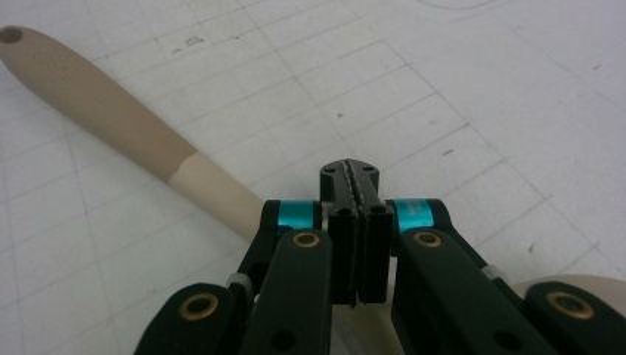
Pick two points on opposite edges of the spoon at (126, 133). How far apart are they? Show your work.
True span ≈ 2.0 cm
Endpoints: (115, 149), (145, 106)
Span in pixels = √((145 − 115)² + (149 − 106)²) = 52 px
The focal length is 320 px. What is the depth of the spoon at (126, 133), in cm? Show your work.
Depth = focal length × true span ÷ span in pixels = 320 × 2.0 ÷ 52 = 12.3 cm
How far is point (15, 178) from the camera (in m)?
0.119
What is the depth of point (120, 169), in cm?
11.9
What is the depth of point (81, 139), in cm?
12.7
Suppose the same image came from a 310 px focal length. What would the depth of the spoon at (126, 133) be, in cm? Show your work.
Depth = focal length × true span ÷ span in pixels = 310 × 2.0 ÷ 52 = 11.9 cm
